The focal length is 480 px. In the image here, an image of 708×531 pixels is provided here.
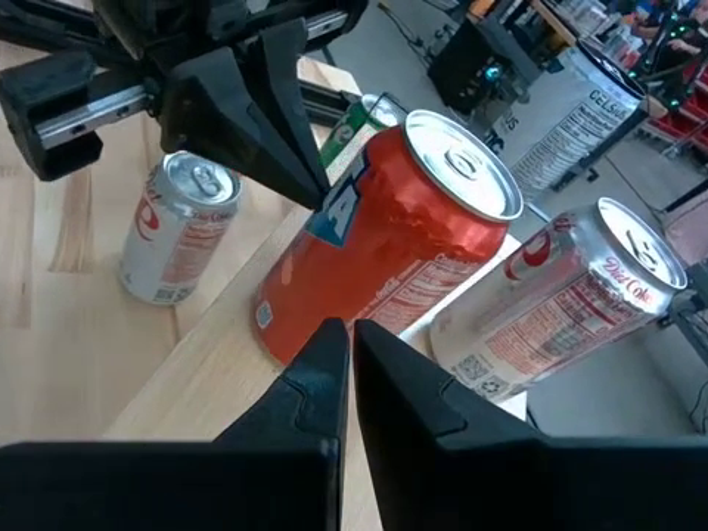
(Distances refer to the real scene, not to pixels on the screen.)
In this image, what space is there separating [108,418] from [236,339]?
150mm

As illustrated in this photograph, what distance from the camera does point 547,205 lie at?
10.864ft

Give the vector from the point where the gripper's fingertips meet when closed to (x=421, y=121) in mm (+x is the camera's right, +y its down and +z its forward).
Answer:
(24, -72, 73)

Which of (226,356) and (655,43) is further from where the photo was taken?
(655,43)

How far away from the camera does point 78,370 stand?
1.020 feet

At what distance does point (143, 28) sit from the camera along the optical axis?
193 mm

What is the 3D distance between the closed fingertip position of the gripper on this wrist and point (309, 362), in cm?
3.0

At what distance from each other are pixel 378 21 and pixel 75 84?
13.924 ft

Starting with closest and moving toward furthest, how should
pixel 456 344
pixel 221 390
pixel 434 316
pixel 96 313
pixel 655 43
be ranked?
pixel 221 390 → pixel 456 344 → pixel 434 316 → pixel 96 313 → pixel 655 43

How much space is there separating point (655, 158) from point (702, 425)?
368.8cm

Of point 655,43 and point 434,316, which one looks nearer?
point 434,316

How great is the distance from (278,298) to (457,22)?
17.049 feet

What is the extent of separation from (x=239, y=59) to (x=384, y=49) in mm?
3691

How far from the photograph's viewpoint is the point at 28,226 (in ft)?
1.15

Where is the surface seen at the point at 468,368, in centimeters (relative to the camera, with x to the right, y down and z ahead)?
(6.3, 5.7, 27.4)

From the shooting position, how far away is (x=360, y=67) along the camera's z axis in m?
3.15

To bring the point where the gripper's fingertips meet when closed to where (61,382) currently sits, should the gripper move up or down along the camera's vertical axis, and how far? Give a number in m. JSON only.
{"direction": "down", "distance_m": 0.060}

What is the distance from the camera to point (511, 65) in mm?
3386

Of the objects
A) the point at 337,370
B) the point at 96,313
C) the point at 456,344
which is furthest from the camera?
the point at 96,313

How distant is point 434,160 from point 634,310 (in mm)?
126

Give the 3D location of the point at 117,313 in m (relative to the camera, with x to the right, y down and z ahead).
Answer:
(-0.180, 0.036, 0.351)

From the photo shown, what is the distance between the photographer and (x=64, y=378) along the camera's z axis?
0.30 metres

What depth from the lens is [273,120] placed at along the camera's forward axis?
21.6 cm

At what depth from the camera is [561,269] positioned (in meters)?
0.23

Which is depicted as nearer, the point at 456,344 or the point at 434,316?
the point at 456,344

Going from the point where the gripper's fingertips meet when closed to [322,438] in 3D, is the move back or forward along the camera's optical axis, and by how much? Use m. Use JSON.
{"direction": "back", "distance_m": 0.051}

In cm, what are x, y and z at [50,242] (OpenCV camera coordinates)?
(-23.6, -1.8, 35.3)
